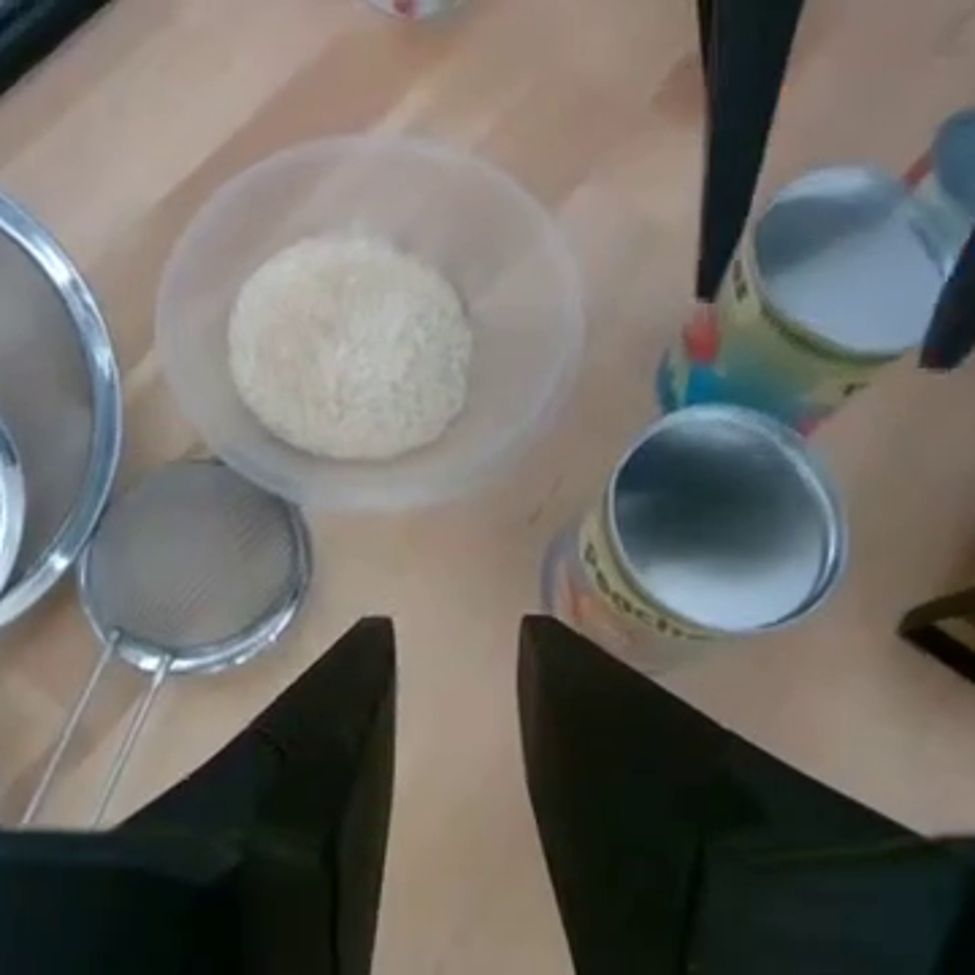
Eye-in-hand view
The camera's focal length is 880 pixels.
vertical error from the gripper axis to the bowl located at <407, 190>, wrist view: up 5.1 cm
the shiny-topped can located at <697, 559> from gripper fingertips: 14.7 cm
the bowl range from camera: 36.0 cm
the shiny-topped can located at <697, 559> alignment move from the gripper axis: right 7.7 cm, then down 4.1 cm
